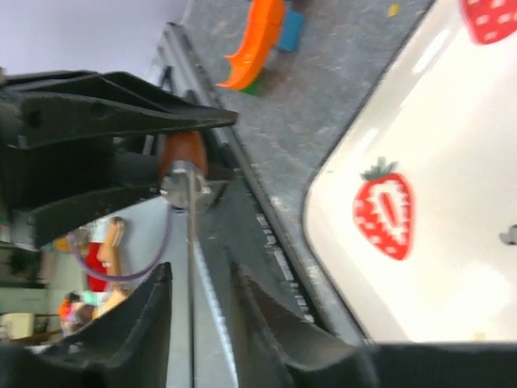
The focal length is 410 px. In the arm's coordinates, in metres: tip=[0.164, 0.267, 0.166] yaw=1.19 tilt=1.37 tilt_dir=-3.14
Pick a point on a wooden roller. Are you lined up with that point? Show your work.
Wooden roller: pixel (183, 147)
Where the gripper would land if it went straight down: (455, 289)
Gap right in the image ≈ -0.041 m
Gap up in the image ≈ 0.069 m
Image right, in the arm's axes = (cos(yaw), sin(yaw)) = (cos(1.19), sin(1.19)) = (0.372, 0.928)
Image up, in the arm's axes = (-sin(yaw), cos(yaw)) = (-0.928, 0.372)
Move = gap right × image right + gap up × image up = -0.041 × (0.372, 0.928) + 0.069 × (-0.928, 0.372) = (-0.079, -0.012) m
New position = tip + move = (0.164, 0.267) + (-0.079, -0.012) = (0.085, 0.255) m
Distance to move = √((-0.079)² + (-0.012)²) = 0.080 m
Lined up (within 0.02 m)? 0.080 ≥ 0.02, so no
